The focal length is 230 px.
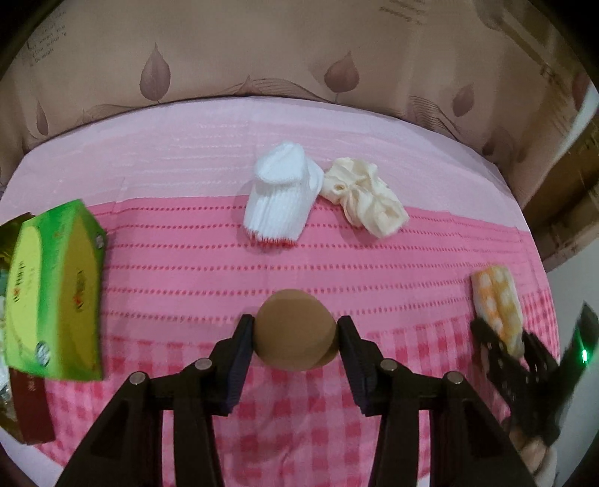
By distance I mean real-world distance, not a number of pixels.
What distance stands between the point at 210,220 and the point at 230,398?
160mm

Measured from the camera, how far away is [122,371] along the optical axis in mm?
125

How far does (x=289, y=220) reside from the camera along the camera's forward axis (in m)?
0.160

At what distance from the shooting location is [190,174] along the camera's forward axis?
212 mm

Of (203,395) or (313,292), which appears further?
(313,292)

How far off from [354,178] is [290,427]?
0.738 ft

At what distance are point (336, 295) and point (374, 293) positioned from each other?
0.035 meters

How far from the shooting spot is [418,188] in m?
0.254

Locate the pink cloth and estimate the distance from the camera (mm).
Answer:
(168,270), 168 mm

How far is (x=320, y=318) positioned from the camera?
107 millimetres

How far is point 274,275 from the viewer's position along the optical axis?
18.1 centimetres

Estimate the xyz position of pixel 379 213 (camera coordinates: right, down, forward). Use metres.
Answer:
(0.069, -0.035, 0.182)

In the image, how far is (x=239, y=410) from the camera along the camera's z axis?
0.440ft

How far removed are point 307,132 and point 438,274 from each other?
0.752ft

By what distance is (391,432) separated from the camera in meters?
0.044

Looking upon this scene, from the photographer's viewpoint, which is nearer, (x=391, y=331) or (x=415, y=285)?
(x=391, y=331)

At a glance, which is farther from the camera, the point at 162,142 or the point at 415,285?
the point at 162,142

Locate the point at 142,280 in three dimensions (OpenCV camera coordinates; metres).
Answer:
(-0.129, 0.021, 0.160)

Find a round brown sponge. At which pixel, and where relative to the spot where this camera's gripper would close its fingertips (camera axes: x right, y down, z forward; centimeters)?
(294, 330), offset (-0.1, 0.0, -2.6)
